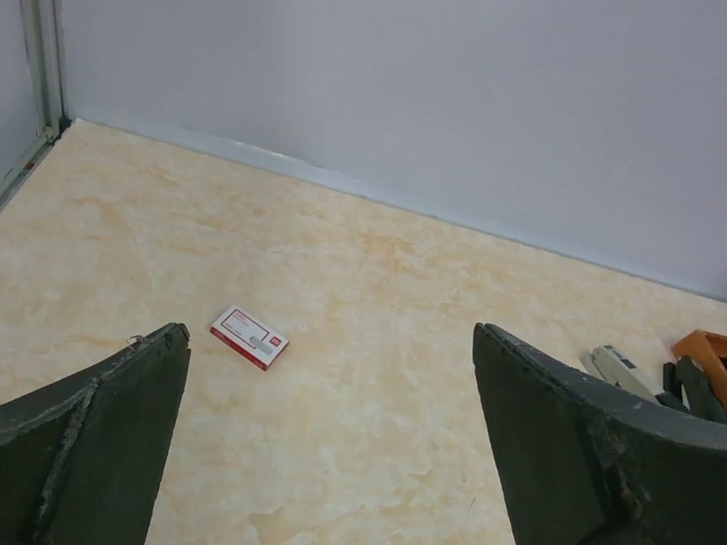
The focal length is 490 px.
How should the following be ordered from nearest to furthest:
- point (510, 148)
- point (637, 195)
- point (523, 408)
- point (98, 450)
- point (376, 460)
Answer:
point (98, 450), point (523, 408), point (376, 460), point (510, 148), point (637, 195)

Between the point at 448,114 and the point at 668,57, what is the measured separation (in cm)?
26.7

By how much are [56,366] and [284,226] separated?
0.31 meters

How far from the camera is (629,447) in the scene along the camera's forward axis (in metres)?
0.07

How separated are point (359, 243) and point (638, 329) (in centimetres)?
43.4

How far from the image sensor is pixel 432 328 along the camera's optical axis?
591 mm

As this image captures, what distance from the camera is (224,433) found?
0.41 meters

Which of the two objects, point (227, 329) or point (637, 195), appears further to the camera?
point (637, 195)

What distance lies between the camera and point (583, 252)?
839mm

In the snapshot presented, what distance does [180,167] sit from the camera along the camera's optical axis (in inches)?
24.59

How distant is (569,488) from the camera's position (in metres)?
0.09

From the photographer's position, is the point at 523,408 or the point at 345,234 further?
the point at 345,234

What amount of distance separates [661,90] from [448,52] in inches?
11.12

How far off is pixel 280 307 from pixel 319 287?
60mm

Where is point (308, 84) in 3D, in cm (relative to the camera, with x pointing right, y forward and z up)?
(-7.3, 63.4, 24.4)

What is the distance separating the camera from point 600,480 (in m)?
0.08

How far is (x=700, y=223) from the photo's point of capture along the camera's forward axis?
80.8 centimetres

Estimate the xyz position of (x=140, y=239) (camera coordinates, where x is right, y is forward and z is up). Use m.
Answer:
(-0.246, 0.523, 0.037)

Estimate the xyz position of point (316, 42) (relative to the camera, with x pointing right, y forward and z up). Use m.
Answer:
(-0.059, 0.596, 0.282)

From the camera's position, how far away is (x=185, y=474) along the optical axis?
0.38m

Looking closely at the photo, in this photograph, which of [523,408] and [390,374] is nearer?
[523,408]

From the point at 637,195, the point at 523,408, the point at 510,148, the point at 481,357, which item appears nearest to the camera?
the point at 523,408

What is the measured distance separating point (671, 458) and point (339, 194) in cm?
66.0
